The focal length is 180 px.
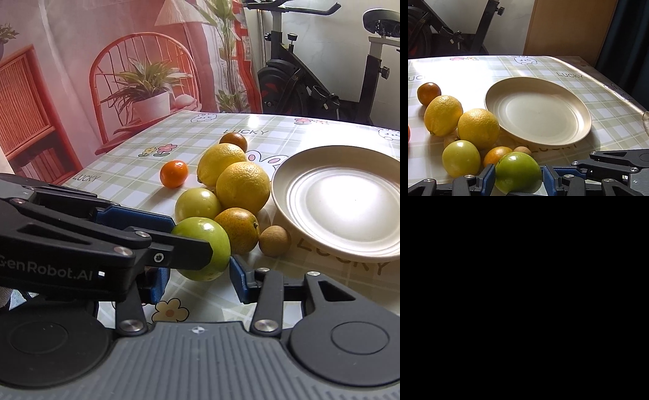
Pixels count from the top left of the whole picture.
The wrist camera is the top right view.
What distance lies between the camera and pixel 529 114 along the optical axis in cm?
32.4

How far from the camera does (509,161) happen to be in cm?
14.4

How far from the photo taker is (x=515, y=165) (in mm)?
141

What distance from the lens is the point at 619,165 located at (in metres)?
0.15

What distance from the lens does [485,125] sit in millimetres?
217

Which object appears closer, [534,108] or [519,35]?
[534,108]

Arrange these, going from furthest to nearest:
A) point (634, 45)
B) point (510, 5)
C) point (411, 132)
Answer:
point (510, 5) > point (634, 45) > point (411, 132)

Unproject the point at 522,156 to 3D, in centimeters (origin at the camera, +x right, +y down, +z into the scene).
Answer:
(-0.5, 4.9, 14.8)

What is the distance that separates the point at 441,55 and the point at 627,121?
111.2 centimetres

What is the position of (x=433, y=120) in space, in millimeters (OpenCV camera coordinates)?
(-123, 26, 216)

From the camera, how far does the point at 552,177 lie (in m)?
0.11

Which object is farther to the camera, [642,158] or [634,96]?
[634,96]

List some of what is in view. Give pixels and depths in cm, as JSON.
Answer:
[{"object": "plate", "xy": [581, 136], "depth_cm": 28.0}]

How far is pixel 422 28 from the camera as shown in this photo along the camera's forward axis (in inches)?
37.90

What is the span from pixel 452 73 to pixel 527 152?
0.916 ft

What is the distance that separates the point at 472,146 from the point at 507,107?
13.8 centimetres

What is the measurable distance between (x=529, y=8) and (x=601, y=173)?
4.277ft

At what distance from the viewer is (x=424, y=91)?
273 mm
